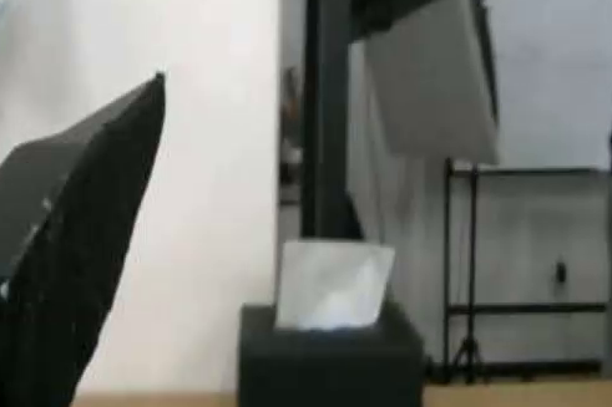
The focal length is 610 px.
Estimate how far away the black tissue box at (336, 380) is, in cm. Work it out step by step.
Physical size ≈ 19.5 cm
Opposite edges: (239, 383), (423, 378)
Apparent size = √((423 - 239)² + (383 - 378)²) = 184 px
Depth = focal length · physical size / apparent size = 610 · 19.5 / 184 = 64.6 cm
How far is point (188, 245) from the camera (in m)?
0.777
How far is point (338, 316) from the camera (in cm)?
69.1
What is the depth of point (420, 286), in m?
3.150
